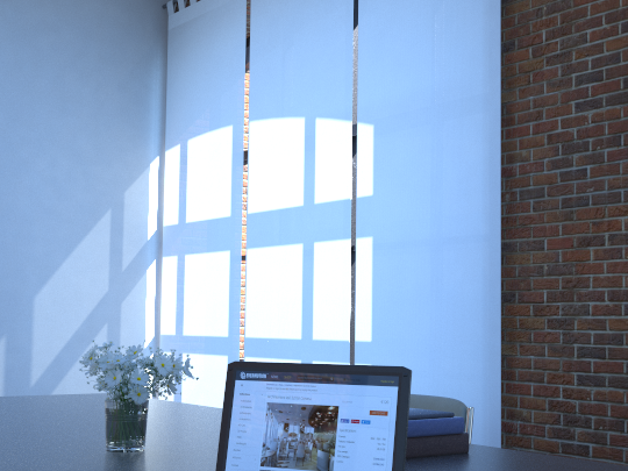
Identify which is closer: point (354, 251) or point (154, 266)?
point (354, 251)

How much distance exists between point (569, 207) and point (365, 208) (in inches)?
59.6

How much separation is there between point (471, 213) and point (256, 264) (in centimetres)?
213

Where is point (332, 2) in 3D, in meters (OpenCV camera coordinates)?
(0.12, -1.49, 6.61)

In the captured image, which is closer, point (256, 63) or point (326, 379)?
point (326, 379)

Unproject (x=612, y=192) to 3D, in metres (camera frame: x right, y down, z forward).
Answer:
(1.40, -0.20, 4.80)

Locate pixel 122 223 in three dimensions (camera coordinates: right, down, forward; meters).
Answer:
(-1.52, -0.09, 8.25)

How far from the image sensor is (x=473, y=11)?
5.53 m

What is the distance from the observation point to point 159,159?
8.48m

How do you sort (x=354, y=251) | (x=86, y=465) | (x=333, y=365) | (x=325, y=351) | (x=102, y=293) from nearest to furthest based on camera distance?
1. (x=333, y=365)
2. (x=86, y=465)
3. (x=325, y=351)
4. (x=354, y=251)
5. (x=102, y=293)

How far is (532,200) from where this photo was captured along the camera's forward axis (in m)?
5.21

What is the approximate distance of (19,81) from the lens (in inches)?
308

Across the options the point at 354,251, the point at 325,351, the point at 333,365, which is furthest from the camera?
the point at 354,251

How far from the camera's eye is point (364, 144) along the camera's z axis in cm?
624

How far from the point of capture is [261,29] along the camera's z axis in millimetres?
7300

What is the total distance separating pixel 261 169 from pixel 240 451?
17.3 feet

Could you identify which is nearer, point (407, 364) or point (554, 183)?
point (554, 183)

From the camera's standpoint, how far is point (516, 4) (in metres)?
5.38

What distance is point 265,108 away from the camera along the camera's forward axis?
7184 mm

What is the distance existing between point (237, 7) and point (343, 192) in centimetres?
199

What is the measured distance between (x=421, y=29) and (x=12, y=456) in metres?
3.87

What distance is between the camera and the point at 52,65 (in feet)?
26.2

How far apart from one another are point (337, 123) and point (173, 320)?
245 centimetres
